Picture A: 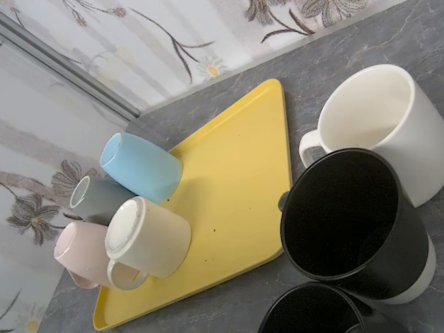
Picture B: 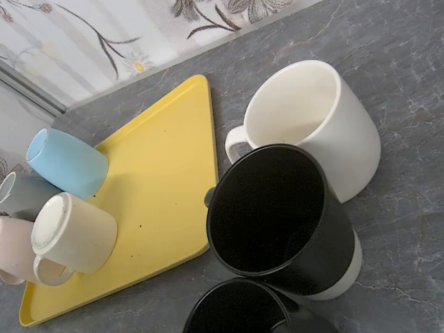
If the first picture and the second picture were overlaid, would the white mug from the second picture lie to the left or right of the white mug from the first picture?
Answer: left
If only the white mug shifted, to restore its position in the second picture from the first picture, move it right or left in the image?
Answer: left
